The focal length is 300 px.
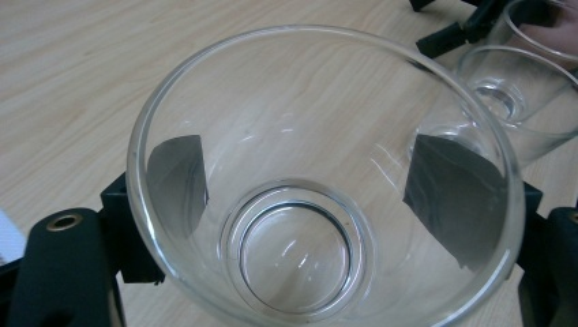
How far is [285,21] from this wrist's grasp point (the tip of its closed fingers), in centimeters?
28.4

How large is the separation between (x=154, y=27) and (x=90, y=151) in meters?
0.166

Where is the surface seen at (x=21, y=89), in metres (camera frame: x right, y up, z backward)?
(-0.237, 0.066, -0.260)

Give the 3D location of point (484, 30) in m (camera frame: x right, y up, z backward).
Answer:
(0.179, 0.122, -0.268)

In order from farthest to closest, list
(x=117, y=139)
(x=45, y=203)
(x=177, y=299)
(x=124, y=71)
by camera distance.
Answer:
(x=124, y=71), (x=117, y=139), (x=45, y=203), (x=177, y=299)

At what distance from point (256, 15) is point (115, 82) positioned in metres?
0.172

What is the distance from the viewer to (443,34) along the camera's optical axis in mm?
285

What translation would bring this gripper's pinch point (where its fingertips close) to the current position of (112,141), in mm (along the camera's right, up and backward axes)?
(-146, 14, -128)

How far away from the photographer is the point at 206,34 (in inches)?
12.52

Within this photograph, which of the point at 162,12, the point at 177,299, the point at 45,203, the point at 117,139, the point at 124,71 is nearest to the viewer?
the point at 177,299

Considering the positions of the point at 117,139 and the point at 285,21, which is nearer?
the point at 117,139

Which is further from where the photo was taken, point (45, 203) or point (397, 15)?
point (397, 15)

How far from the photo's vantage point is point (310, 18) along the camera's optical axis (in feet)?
1.138

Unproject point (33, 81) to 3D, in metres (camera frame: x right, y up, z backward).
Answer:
(-0.232, 0.075, -0.266)

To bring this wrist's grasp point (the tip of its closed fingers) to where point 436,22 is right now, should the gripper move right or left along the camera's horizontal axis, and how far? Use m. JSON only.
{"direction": "right", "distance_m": 0.178}

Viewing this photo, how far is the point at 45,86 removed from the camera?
0.263 m

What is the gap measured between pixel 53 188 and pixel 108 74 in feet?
0.399

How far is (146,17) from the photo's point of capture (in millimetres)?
328

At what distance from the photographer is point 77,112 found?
0.817 ft

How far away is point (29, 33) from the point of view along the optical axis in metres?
0.301

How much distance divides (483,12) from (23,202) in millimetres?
400

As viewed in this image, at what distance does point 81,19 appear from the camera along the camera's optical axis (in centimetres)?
31.8

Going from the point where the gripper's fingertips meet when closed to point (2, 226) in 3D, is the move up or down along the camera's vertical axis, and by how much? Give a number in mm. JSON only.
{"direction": "down", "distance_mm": 46}

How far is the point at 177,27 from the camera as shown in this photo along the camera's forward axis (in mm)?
321

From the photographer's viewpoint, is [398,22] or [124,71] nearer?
[124,71]

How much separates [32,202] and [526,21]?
0.408 meters

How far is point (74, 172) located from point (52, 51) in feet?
0.510
